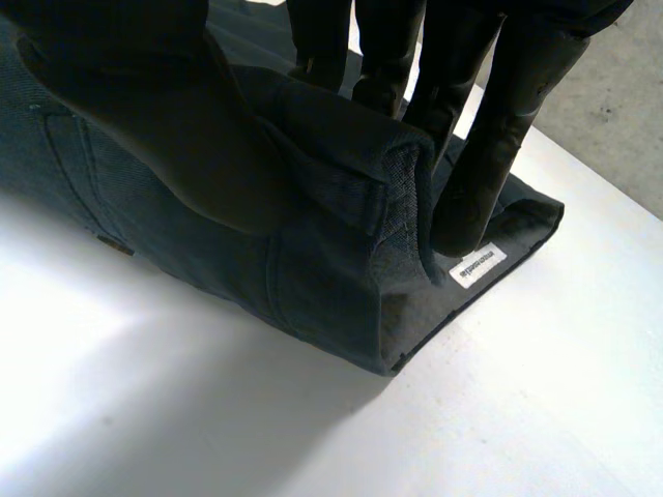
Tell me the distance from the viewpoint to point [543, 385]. 24.4 centimetres
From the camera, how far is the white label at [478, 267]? 30.8 centimetres
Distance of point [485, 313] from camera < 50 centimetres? yep
